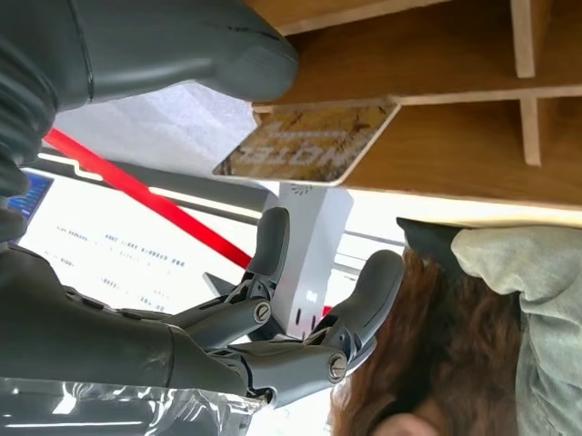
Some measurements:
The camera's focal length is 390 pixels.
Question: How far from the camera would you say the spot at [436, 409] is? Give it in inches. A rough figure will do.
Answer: 21 in

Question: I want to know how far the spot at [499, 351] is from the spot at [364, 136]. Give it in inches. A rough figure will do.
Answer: 20 in

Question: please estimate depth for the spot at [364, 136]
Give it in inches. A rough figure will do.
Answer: 4 in

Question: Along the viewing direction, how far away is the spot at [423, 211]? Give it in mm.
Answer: 508 mm

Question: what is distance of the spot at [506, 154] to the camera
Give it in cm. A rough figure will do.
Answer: 11 cm

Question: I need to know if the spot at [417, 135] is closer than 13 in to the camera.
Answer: yes

